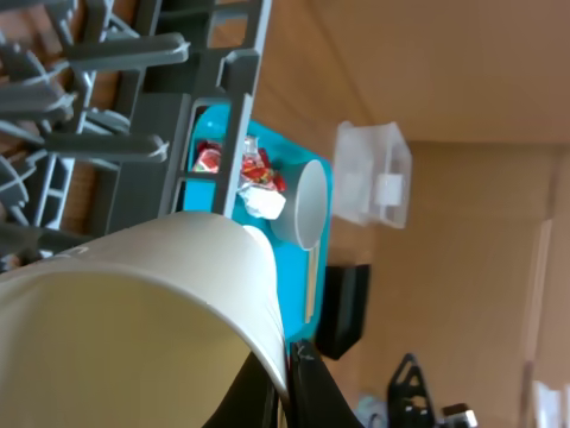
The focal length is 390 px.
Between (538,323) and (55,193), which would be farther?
(538,323)

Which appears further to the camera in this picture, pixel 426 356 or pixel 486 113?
pixel 426 356

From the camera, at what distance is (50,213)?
0.216 metres

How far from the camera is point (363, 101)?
0.921 meters

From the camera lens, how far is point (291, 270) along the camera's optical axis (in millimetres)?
594

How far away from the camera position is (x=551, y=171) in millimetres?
1040

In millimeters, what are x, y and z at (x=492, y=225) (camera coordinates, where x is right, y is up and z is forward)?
(589, -32, 1092)

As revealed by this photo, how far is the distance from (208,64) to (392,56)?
1.763 ft

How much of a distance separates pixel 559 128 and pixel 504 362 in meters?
0.625

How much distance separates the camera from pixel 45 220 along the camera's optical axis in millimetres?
214

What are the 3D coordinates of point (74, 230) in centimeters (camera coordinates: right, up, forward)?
(-13.4, -1.0, 24.3)

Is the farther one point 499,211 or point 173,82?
point 499,211

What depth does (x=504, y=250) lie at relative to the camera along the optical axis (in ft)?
3.524

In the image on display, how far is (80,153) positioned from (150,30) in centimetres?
11.8

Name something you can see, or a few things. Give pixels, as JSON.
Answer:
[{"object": "small white cup", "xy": [106, 321]}]

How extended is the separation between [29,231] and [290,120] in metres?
0.447

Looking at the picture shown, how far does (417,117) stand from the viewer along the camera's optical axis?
0.971 m

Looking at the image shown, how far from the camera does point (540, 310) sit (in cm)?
102.4
